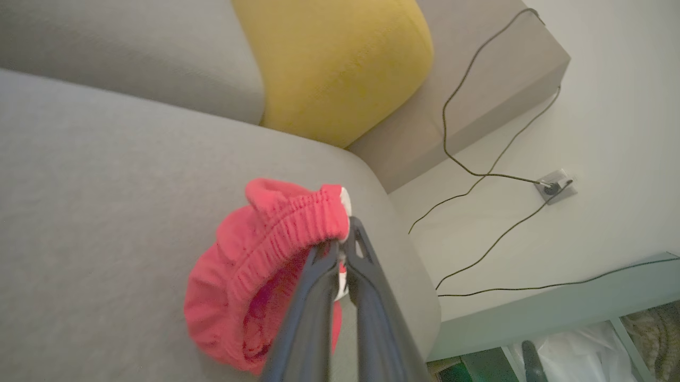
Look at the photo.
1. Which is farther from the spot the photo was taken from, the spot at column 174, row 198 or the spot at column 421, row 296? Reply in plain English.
The spot at column 421, row 296 is the farther one.
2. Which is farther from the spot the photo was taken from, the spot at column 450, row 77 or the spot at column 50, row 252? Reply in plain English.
The spot at column 450, row 77 is the farther one.
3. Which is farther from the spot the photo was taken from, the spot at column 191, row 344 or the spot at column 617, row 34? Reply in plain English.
The spot at column 617, row 34 is the farther one.
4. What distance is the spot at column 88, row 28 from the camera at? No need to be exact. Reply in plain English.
Its depth is about 323 millimeters.
